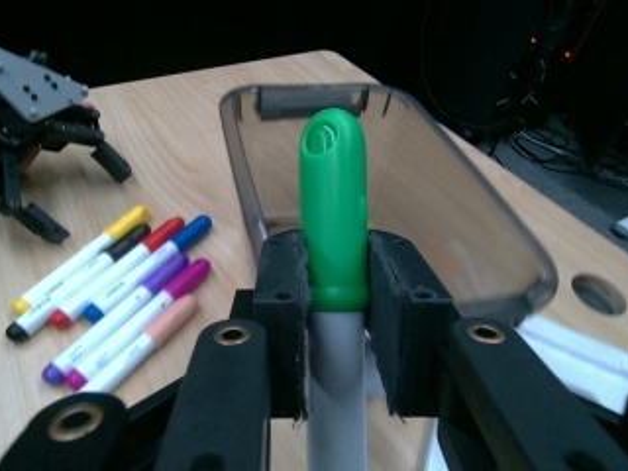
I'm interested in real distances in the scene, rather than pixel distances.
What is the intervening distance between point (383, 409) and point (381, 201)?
0.19 m

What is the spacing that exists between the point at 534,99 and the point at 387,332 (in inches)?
85.18

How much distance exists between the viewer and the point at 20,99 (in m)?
0.30

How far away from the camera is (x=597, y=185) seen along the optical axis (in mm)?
1772

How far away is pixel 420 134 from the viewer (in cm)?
34.8

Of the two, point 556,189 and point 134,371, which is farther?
point 556,189

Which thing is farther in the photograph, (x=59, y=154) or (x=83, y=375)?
(x=59, y=154)

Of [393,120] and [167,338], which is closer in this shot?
[167,338]

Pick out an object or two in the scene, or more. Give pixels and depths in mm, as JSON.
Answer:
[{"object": "green marker", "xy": [334, 201], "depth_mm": 101}]

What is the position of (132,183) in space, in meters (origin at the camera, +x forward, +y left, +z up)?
(0.428, 0.186, 0.053)

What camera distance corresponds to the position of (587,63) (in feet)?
6.13

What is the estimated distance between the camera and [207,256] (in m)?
0.38

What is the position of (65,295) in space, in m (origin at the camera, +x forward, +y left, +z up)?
(0.312, 0.187, -0.045)

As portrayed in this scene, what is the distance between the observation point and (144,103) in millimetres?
537

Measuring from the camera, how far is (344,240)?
10.0 cm

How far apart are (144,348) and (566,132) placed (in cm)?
224.9

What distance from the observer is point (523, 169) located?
5.865 feet

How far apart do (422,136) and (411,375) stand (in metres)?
0.29
